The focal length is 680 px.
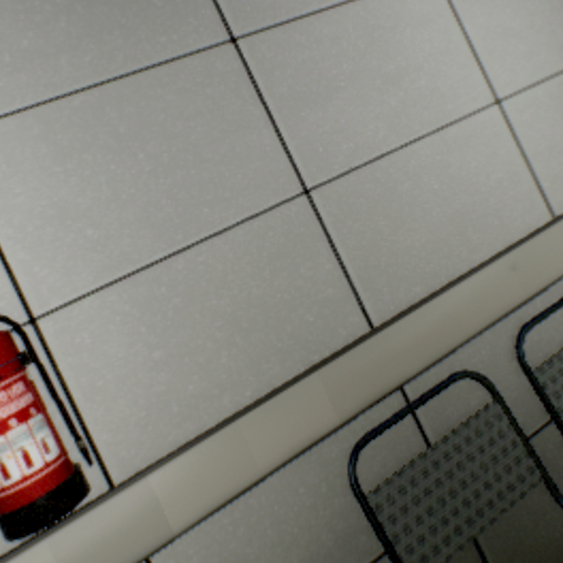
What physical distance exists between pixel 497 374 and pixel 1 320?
4.75 feet

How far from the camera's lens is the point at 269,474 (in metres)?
1.78

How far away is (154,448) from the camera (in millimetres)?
1724

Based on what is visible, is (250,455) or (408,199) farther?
(408,199)

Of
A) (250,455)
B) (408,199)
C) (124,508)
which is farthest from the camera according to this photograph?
(408,199)

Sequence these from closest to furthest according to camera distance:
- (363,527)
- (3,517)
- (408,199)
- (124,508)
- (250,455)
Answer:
(3,517) → (124,508) → (250,455) → (363,527) → (408,199)

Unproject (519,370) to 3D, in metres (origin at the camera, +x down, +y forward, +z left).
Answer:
(0.27, 2.18, -0.74)

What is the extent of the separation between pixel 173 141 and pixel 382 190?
2.14 ft

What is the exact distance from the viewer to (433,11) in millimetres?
2204

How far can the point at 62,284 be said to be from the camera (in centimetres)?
167

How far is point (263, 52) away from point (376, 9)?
0.44 meters

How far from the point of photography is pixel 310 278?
193 cm

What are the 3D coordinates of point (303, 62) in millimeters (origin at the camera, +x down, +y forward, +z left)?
(-661, 1990, -67)

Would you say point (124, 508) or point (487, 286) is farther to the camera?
point (487, 286)

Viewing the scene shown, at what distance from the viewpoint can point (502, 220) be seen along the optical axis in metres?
2.22

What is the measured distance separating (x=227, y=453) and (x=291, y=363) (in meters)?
0.29

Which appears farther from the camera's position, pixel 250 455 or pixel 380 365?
pixel 380 365

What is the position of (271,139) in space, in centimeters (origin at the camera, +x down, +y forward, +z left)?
(-41, 193, 3)

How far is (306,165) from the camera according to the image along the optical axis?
1.96m

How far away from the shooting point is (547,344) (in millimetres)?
2238

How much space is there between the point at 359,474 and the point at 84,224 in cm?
100

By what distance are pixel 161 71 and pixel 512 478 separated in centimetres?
150

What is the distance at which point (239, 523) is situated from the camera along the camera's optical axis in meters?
1.79
